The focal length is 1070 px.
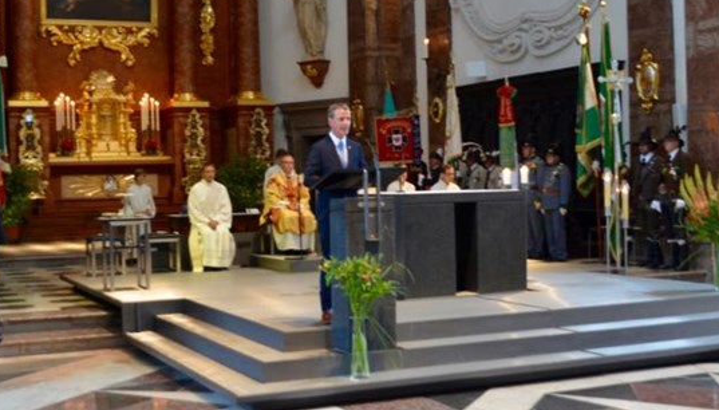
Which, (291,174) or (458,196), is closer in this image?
(458,196)

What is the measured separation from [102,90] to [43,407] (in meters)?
15.2

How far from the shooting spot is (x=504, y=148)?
1504cm

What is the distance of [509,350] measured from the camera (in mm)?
8650

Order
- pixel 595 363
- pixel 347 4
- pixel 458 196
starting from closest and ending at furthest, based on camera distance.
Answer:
pixel 595 363, pixel 458 196, pixel 347 4

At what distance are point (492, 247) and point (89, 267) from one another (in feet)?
18.2

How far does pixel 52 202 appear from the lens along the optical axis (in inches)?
829

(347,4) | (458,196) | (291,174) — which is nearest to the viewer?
(458,196)

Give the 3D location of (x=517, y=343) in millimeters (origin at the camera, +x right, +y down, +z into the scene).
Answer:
(1275, 1118, 8697)

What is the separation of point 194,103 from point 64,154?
113 inches

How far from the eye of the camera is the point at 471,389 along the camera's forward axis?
8088 millimetres

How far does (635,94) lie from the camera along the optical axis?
14720 millimetres

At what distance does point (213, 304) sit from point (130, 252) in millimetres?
4566

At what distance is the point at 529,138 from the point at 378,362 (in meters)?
9.57

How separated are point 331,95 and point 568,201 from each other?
25.4 ft

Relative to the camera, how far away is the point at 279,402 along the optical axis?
293 inches

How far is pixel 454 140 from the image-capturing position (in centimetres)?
1664

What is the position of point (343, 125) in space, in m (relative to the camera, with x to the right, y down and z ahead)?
(-0.13, -0.65, 8.66)

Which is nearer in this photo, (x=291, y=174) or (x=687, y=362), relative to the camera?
(x=687, y=362)

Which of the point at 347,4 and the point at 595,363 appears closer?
the point at 595,363

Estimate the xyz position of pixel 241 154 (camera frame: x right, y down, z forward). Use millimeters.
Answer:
(-2462, -1051, 22251)

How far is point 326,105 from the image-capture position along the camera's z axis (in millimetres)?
22419

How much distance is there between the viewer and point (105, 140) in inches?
861
